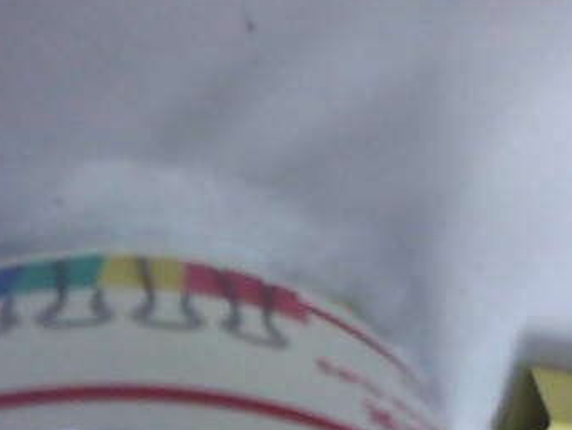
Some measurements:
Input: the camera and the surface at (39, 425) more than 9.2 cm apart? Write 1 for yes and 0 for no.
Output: 0
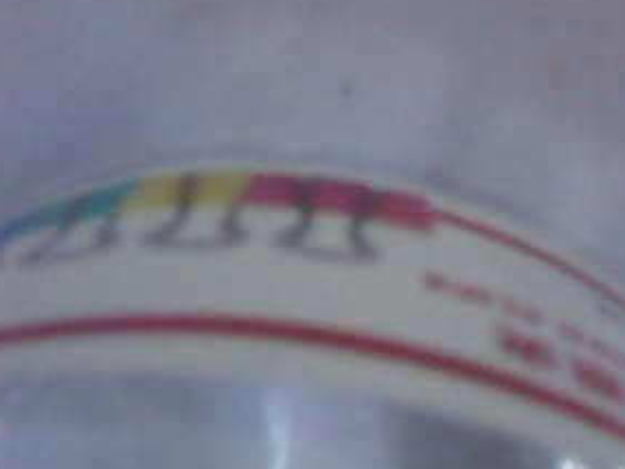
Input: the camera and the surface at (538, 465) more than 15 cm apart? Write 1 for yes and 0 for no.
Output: 0
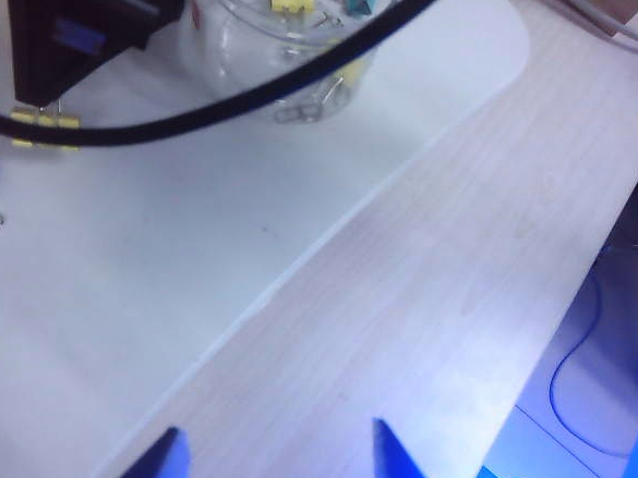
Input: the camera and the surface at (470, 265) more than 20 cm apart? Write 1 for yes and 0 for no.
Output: 1
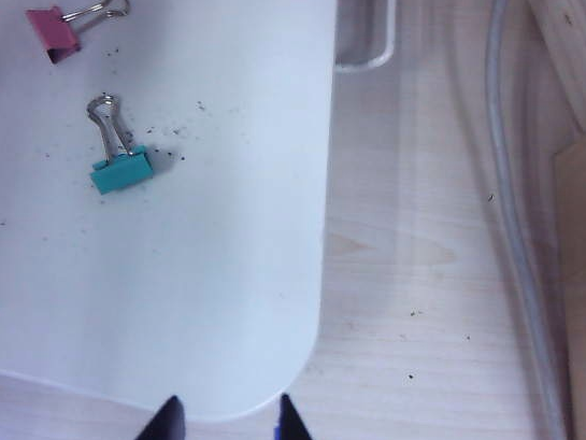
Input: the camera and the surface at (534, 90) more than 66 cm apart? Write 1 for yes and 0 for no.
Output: 0
